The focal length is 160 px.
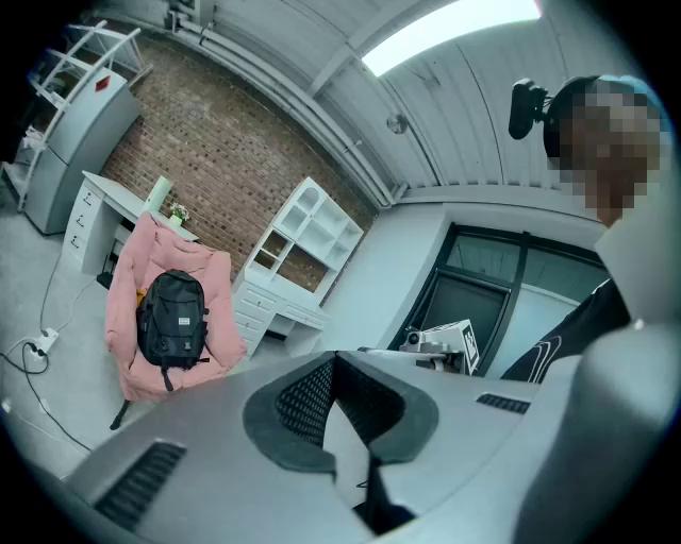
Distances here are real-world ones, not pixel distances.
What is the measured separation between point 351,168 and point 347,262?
4.378ft

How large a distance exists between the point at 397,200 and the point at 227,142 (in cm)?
225.7

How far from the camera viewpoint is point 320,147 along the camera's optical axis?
5.884 feet

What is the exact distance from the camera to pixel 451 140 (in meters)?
1.15

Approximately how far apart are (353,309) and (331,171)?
1.85m

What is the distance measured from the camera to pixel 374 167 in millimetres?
2003

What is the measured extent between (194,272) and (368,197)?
2417 millimetres

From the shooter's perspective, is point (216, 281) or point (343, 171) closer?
point (216, 281)

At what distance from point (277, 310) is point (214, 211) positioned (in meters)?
1.24

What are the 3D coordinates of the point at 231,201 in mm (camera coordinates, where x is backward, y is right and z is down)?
(-1451, -1150, -769)

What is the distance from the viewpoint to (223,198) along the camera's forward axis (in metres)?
1.40

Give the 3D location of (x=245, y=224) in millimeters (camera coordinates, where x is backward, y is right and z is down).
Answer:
(-1595, -1036, -534)

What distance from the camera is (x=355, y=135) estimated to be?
5.594 feet

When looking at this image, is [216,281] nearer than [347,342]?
Yes

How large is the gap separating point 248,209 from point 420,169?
2.20m

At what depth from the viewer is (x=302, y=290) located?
206.0cm

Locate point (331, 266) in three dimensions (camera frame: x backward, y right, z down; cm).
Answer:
(-199.4, -9.2, -8.2)

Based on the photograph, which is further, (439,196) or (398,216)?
(398,216)

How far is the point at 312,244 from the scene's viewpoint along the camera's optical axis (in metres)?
1.81

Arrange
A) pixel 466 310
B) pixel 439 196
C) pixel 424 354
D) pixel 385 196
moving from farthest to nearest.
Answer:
pixel 385 196 > pixel 439 196 > pixel 466 310 > pixel 424 354

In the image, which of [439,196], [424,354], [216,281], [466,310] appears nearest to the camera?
[424,354]

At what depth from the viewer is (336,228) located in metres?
1.91

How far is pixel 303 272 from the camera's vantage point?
83.23 inches
